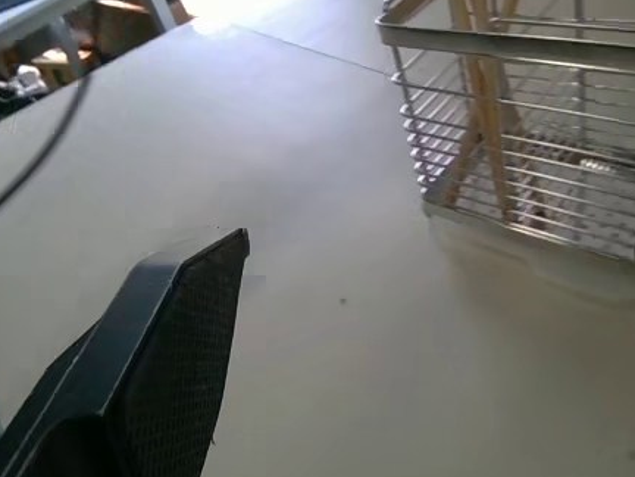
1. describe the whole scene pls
A dark gripper finger with a textured pad reaches in from the lower left over a mostly empty, pale grey table. A wire basket with wooden pieces in it stands at the upper right, and a blurry dark cable crosses the left side. Bright light glares off the far edge of the table, with some clutter beyond it at the upper left.
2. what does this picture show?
A pale tabletop with a metal wire basket at the upper right and a dark gripper finger at the lower left.
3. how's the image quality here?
Soft and a bit hazy, with glare at the top
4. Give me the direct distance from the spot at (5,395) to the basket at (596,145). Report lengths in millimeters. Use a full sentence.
The estimated distance from the basket at (596,145) to the spot at (5,395) is 399 mm.
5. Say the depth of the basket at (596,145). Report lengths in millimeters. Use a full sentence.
Measured from the camera, the basket at (596,145) is 353 mm away.
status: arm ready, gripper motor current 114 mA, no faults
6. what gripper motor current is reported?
114 mA
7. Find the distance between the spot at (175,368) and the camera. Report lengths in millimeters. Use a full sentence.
The spot at (175,368) appears at a camera distance of 71 mm.
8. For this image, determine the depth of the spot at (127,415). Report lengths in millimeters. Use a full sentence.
Looking through the camera, the spot at (127,415) is about 61 mm away.
